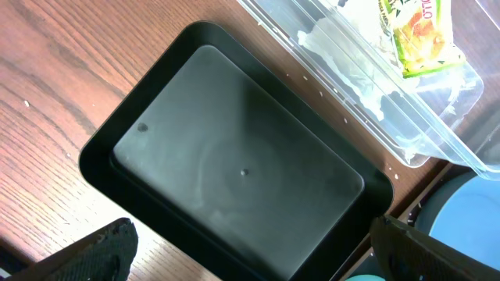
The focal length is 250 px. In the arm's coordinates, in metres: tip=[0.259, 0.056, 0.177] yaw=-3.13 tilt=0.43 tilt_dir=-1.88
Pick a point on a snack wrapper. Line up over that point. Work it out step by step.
Snack wrapper: pixel (416, 19)
Spot straight below the gripper: (227, 162)
Error right in the picture ~ 0.177 m
Error up in the picture ~ 0.143 m
Picture right, in the arm's axes = (cos(yaw), sin(yaw)) = (cos(-3.13), sin(-3.13)) = (-1.000, -0.012)
Picture up, in the arm's axes = (-sin(yaw), cos(yaw)) = (0.012, -1.000)
Move = error right * picture right + error up * picture up = 0.177 * (-1.000, -0.012) + 0.143 * (0.012, -1.000) = (-0.175, -0.145) m
Goal = tip + move = (0.259, 0.056) + (-0.175, -0.145) = (0.084, -0.089) m
Length of the move = sqrt((-0.175)**2 + (-0.145)**2) = 0.227 m
Lined up before moving (within 0.02 m)? 0.227 >= 0.02, so no
